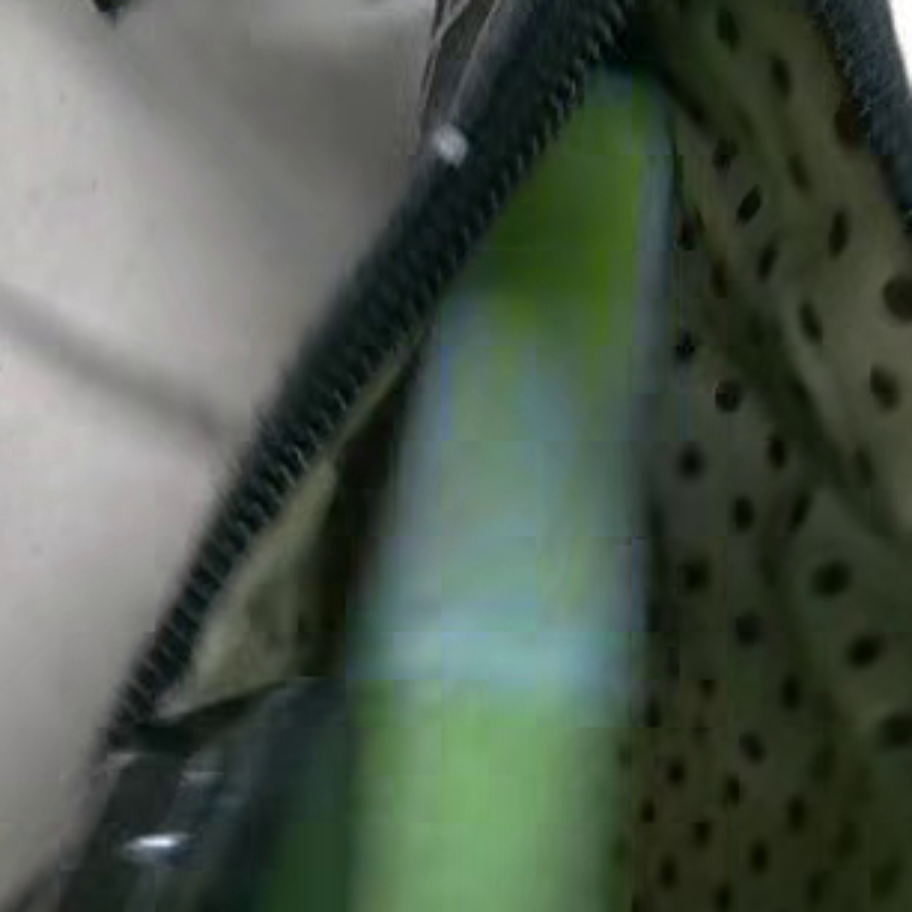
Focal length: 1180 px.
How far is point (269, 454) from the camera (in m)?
0.08
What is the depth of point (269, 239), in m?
0.18
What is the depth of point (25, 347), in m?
0.15
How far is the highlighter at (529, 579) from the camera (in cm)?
11.3
